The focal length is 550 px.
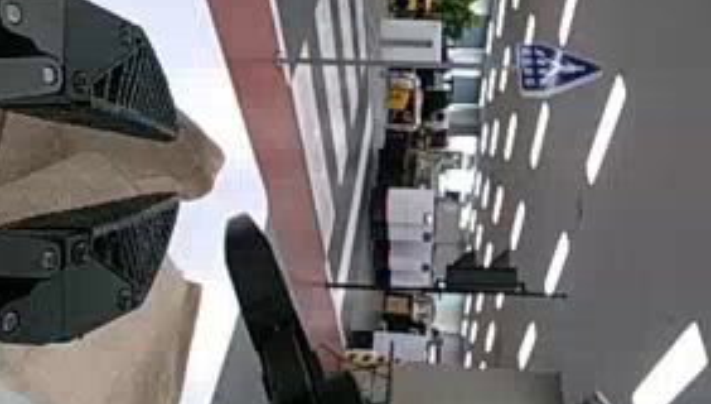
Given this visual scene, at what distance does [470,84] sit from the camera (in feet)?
30.88

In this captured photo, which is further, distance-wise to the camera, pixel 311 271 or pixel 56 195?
pixel 311 271

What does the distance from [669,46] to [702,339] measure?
204.1cm

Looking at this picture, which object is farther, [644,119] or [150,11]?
[644,119]

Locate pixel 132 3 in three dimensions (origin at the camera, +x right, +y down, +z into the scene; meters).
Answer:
(-0.187, -0.166, 0.449)

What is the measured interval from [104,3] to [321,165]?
4.75 m

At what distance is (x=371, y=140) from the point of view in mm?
8583

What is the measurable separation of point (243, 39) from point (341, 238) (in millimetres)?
3760

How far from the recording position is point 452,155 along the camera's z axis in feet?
31.21

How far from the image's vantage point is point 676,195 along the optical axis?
11.921 feet

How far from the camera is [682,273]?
3535 mm

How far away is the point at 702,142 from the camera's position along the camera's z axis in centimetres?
332.1

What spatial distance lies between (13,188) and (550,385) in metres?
6.73

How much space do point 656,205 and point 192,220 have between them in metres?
4.13

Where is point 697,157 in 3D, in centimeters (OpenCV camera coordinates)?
(215.9, -27.9, 338.8)

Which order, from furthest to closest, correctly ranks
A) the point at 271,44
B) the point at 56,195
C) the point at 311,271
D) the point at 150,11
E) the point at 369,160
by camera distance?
the point at 369,160 > the point at 311,271 > the point at 271,44 > the point at 150,11 > the point at 56,195

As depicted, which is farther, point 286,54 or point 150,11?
point 286,54

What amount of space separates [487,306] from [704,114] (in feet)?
20.45

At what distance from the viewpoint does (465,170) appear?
9.55 metres

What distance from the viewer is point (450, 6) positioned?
9755mm

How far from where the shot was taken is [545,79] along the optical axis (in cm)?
319.4

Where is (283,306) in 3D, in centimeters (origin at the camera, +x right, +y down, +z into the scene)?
(-3.4, 4.9, 26.3)

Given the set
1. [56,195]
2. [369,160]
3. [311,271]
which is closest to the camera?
[56,195]
